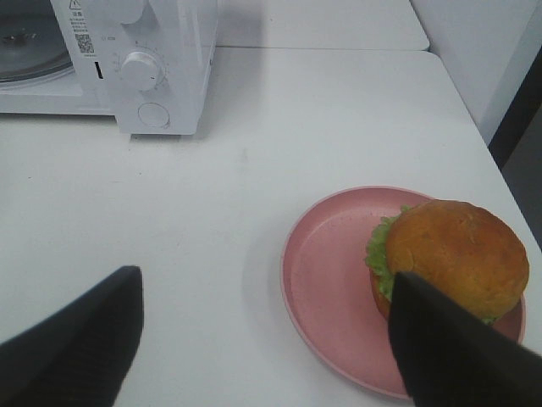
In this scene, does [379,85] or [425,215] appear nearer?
[425,215]

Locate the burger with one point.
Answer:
(457,249)

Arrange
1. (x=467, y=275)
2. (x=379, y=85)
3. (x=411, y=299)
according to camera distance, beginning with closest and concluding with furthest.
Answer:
(x=411, y=299) < (x=467, y=275) < (x=379, y=85)

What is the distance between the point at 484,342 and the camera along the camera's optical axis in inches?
3.48

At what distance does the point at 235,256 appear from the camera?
1.352ft

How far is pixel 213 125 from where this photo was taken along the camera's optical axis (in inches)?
21.49

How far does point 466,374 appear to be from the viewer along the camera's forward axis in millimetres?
95

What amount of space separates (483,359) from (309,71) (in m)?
0.585

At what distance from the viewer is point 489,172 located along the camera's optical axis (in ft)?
1.624

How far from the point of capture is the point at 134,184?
47.4 centimetres

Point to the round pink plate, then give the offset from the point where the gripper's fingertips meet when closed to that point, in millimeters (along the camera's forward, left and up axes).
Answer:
(326,271), offset (279, -47, -39)

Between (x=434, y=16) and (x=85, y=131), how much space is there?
56.2 cm

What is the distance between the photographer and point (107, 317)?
96 mm

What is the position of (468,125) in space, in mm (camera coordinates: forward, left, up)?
(553, -255, 80)

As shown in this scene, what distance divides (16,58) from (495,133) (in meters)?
0.640

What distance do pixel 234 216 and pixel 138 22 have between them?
21.1cm

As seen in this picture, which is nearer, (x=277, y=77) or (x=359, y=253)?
(x=359, y=253)

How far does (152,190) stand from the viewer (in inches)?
18.43

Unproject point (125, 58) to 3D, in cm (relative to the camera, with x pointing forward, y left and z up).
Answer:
(43.4, 14.8, 13.1)
